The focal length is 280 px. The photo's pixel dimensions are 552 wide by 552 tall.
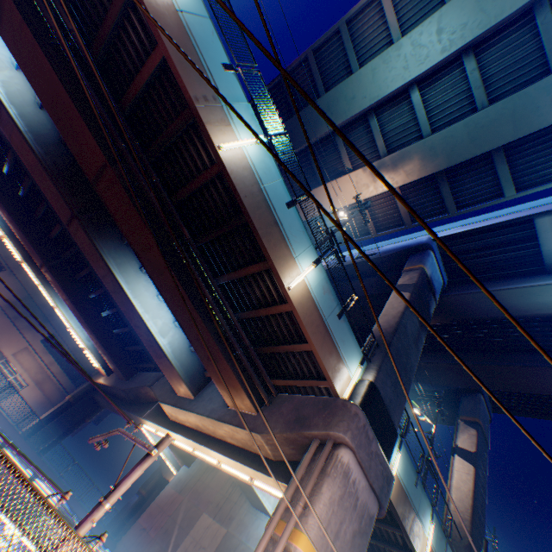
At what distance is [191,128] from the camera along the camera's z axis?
905 centimetres

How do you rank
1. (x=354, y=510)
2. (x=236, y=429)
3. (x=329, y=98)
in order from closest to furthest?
(x=354, y=510)
(x=236, y=429)
(x=329, y=98)

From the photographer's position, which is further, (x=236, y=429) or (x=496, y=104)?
(x=496, y=104)

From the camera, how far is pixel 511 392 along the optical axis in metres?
23.8

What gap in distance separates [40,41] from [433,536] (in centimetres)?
2650

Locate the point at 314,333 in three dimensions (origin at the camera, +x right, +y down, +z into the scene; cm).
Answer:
(143, 214, 1029)

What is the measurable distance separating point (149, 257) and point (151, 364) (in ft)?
48.5

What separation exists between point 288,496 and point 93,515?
18.6 ft

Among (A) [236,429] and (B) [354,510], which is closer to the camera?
(B) [354,510]

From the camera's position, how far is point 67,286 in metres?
21.6

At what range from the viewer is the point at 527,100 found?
538 inches

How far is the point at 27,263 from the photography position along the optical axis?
960 inches

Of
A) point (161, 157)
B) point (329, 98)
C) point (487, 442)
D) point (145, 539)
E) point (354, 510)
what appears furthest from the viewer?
point (487, 442)

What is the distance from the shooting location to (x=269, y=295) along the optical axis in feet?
35.2

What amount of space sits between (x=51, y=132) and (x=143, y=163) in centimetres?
708

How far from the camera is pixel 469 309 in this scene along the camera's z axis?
826 inches

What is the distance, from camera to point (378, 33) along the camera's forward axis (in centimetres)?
1689

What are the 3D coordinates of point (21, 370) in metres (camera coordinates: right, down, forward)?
(-31.66, 11.73, 34.28)

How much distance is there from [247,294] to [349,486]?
7426mm

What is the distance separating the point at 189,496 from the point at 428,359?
23.8 m

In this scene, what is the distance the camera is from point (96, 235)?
13664 millimetres

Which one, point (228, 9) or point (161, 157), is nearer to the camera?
point (228, 9)

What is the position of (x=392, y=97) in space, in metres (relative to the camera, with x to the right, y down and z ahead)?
(7.60, -11.63, 17.94)
